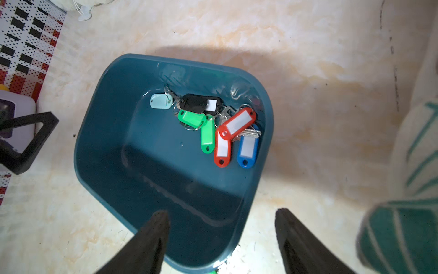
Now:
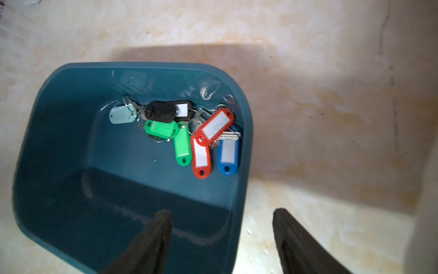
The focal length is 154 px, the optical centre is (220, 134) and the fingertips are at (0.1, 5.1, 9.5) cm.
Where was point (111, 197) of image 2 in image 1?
[142, 169]
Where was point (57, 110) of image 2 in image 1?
[111, 91]
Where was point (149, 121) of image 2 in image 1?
[182, 110]
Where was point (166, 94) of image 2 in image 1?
[200, 89]
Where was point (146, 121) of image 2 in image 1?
[179, 110]
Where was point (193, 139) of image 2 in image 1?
[218, 131]
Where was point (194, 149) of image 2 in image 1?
[217, 141]
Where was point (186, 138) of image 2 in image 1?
[212, 130]
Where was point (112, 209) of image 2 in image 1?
[142, 179]
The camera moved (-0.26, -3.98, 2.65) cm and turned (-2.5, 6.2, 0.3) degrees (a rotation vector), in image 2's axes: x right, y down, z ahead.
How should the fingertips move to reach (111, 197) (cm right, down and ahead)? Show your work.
Same point in image 1: (142, 169)
Lens distortion: small
Corrected for the turn = (142, 169) rotated by (2.5, -6.2, -0.3) degrees = (121, 164)
Parallax in y = 164 - 197 = -33 px
Pixels from centre = 164 - 134 = 30 px
Depth = (focal length × move down - pixels from centre × move ahead) / parallax = (154 × (-3.98) - 30 × 2.65) / (-33) = (-612.92 - 79.5) / (-33) = -692.42 / (-33) = 21.0 cm
Right of the camera ≈ -15.0 cm
Down from the camera ≈ 8.0 cm
Offset = (right, down, depth) - fingertips = (-15.0, 8.0, 21.0) - (0.1, 5.1, 9.5) = (-15.1, 2.9, 11.5) cm
Between the fingers? no
